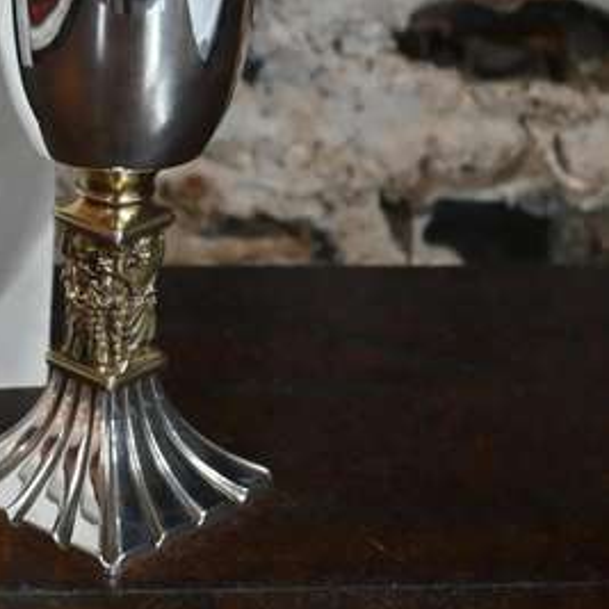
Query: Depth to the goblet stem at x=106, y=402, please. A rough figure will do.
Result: I'd estimate 66 cm.
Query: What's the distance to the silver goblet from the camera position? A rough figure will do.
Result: 63 cm.
